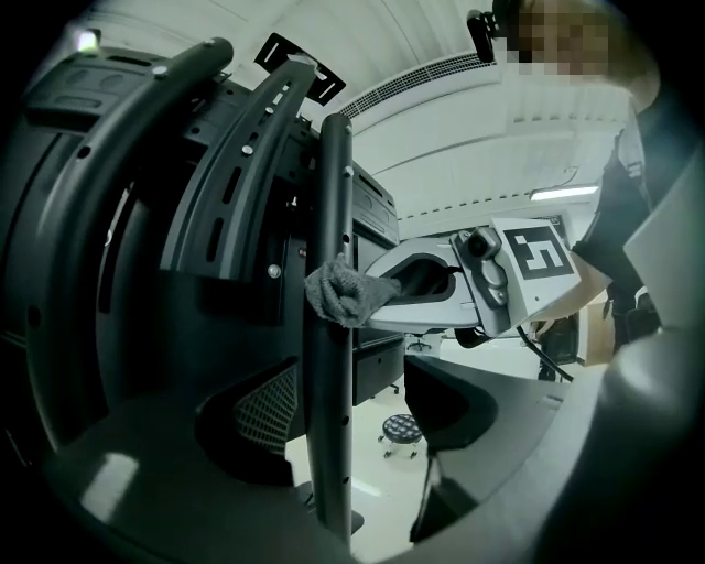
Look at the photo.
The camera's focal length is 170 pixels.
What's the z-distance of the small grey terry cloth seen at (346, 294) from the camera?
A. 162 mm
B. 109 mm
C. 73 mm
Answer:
B. 109 mm
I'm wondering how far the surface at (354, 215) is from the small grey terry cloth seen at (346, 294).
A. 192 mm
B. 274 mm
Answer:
A. 192 mm
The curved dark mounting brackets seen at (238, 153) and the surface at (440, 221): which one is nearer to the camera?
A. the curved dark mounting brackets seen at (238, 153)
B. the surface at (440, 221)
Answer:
A. the curved dark mounting brackets seen at (238, 153)
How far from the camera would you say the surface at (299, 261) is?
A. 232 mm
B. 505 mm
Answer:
A. 232 mm
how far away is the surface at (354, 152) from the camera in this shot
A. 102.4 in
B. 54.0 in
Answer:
B. 54.0 in
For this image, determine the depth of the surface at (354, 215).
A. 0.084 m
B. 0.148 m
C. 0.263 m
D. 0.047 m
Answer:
C. 0.263 m
